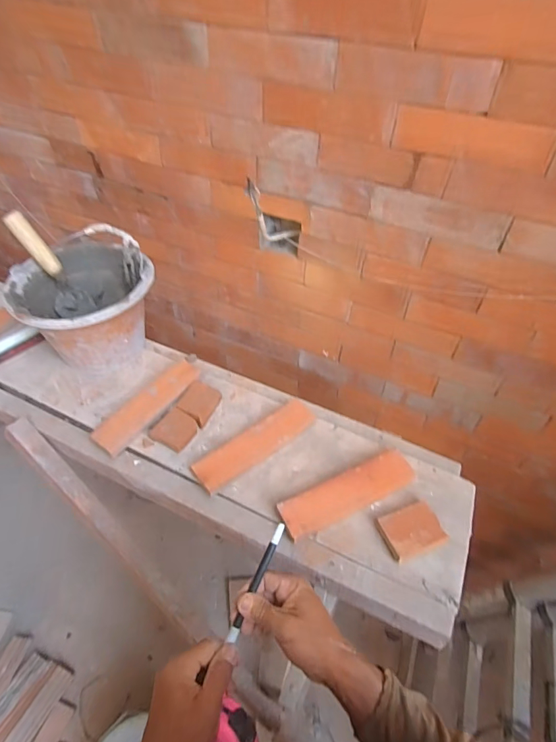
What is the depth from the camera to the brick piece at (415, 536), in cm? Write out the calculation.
Edge pixels: (385, 543), (436, 516)
True size parallel to the image plane ≈ 8.5 cm
Size in pixels = √((436 − 385)² + (543 − 516)²) = 58 px
Focal length ≈ 400 px
Depth = focal length × true size ÷ size in pixels = 400 × 8.5 ÷ 58 = 58.6 cm
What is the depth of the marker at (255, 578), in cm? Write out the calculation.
Edge pixels: (281, 522), (229, 644)
True size parallel to the image plane ≈ 14.8 cm
Size in pixels = √((281 − 229)² + (644 − 522)²) = 133 px
Depth = focal length × true size ÷ size in pixels = 400 × 14.8 ÷ 133 = 44.5 cm
